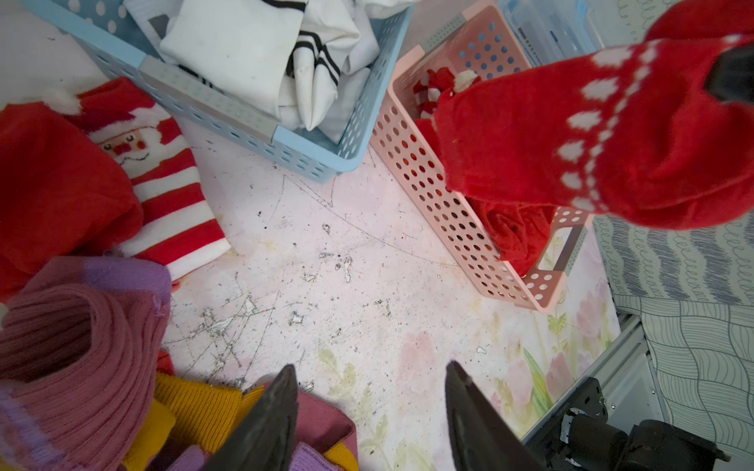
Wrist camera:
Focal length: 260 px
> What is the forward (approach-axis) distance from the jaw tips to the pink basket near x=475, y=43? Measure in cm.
35.1
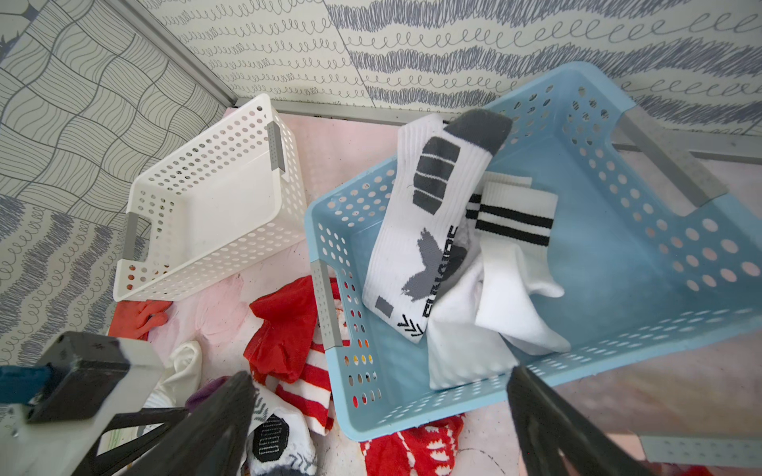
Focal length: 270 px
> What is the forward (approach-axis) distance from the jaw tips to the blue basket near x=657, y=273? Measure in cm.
12.7
